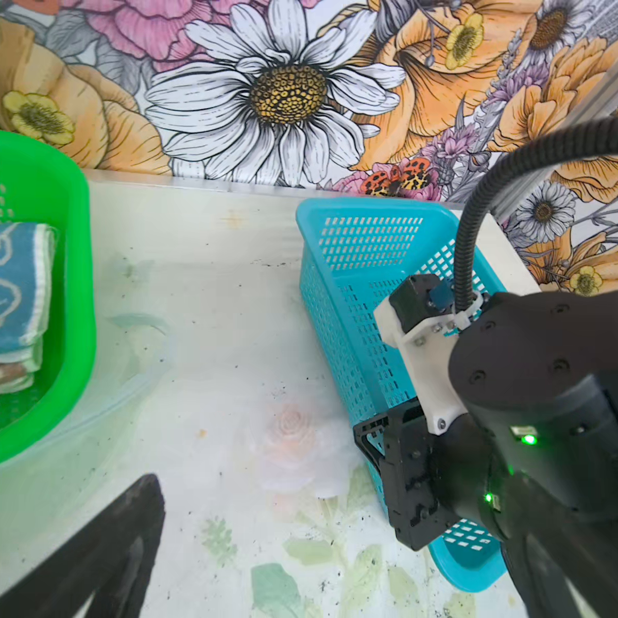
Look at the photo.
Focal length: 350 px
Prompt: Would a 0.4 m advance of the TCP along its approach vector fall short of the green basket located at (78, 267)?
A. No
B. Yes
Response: A

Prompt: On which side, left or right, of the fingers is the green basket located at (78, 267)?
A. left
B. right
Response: A

